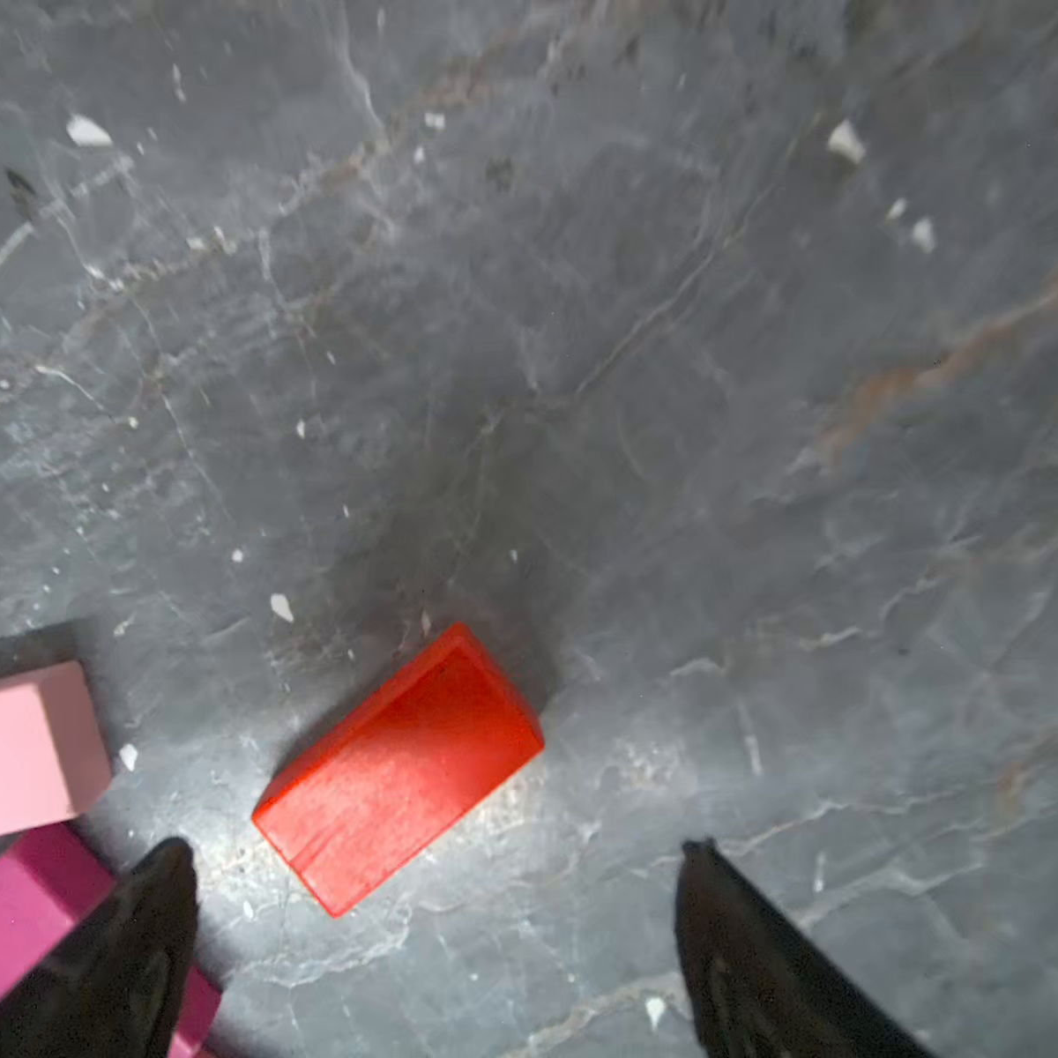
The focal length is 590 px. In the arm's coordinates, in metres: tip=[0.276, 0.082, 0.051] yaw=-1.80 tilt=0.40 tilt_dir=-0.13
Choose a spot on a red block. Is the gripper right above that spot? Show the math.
Red block: at (443, 733)
Spot straight below the gripper: (453, 788)
Gap right in the picture ≈ -0.002 m
Gap up in the picture ≈ 0.011 m
Picture right, in the arm's axes = (cos(yaw), sin(yaw)) = (cos(-1.80), sin(-1.80)) = (-0.227, -0.974)
Picture up, in the arm's axes = (-sin(yaw), cos(yaw)) = (0.974, -0.227)
Move = gap right * picture right + gap up * picture up = -0.002 * (-0.227, -0.974) + 0.011 * (0.974, -0.227) = (0.011, -0.001) m
New position = tip + move = (0.276, 0.082) + (0.011, -0.001) = (0.287, 0.081) m
Distance to move = sqrt(0.011^2 + (-0.001)^2) = 0.011 m
Lined up (within 0.02 m)? 0.011 < 0.02, so yes
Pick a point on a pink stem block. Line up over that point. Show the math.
Pink stem block: at (31, 897)
Spot straight below the gripper: (453, 788)
Gap right in the picture ≈ -0.092 m
Gap up in the picture ≈ -0.028 m
Picture right, in the arm's axes = (cos(yaw), sin(yaw)) = (cos(-1.80), sin(-1.80)) = (-0.227, -0.974)
Picture up, in the arm's axes = (-sin(yaw), cos(yaw)) = (0.974, -0.227)
Move = gap right * picture right + gap up * picture up = -0.092 * (-0.227, -0.974) + (-0.028) * (0.974, -0.227) = (-0.006, 0.096) m
New position = tip + move = (0.276, 0.082) + (-0.006, 0.096) = (0.270, 0.178) m
Distance to move = sqrt((-0.006)^2 + 0.096^2) = 0.096 m
Lined up before moving (within 0.02 m)? 0.096 >= 0.02, so no
